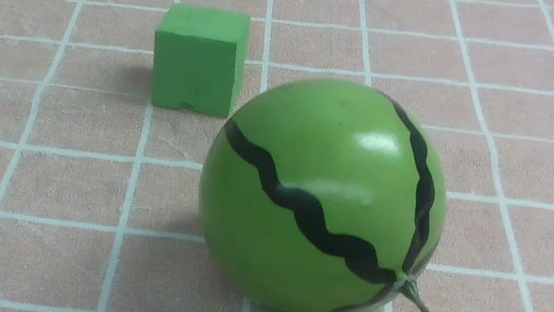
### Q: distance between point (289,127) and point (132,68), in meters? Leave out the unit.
0.154

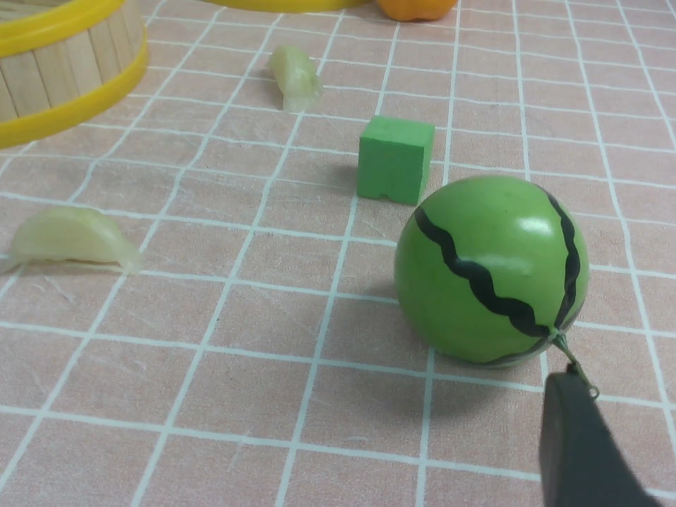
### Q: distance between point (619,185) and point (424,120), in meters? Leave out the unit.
0.129

